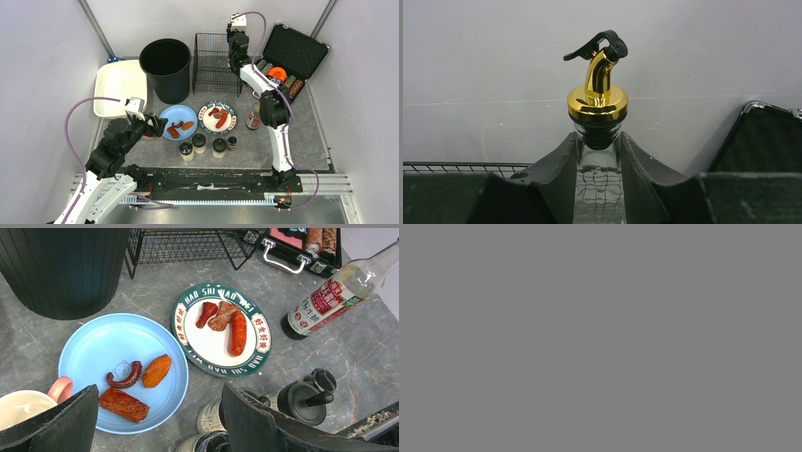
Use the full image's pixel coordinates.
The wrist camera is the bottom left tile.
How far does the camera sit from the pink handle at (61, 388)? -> The camera is separated from the pink handle at (61, 388) by 0.300 meters.
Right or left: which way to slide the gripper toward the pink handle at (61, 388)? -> For alignment with the pink handle at (61, 388), the direction of travel is left.
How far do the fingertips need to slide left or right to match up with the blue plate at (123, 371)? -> The lateral offset of the blue plate at (123, 371) from the gripper fingertips is 0.064 meters to the left.
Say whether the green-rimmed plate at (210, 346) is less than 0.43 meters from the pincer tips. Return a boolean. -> True
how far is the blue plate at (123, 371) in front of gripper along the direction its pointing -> The remaining forward travel before the fingers are even with the blue plate at (123, 371) is 0.168 meters.
